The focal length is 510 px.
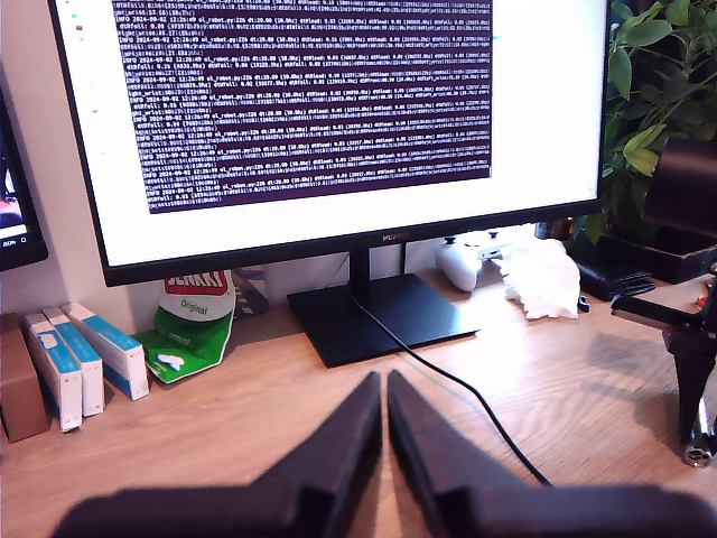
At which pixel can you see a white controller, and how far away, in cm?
(471,261), 67.5 cm

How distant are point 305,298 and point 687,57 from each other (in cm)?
59.4

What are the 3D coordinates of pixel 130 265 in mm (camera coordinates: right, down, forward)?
(-211, -12, 447)

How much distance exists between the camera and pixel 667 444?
40.6 cm

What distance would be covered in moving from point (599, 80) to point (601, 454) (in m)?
0.41

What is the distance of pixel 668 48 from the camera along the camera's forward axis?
0.68 m

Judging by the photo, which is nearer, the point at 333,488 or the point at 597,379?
the point at 333,488

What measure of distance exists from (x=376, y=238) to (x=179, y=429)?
258 millimetres

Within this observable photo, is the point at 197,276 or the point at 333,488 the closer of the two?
the point at 333,488

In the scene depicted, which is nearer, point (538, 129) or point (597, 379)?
point (597, 379)

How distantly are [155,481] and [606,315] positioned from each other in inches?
20.28

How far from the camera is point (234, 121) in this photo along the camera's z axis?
0.45 metres

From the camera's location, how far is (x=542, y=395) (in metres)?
0.47

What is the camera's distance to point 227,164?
0.45m

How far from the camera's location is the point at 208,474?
1.261 ft

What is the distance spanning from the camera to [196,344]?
1.775 feet

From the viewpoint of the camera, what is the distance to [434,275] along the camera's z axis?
74.7cm

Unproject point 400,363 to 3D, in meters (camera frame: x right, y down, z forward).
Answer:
(0.031, 0.088, 0.523)
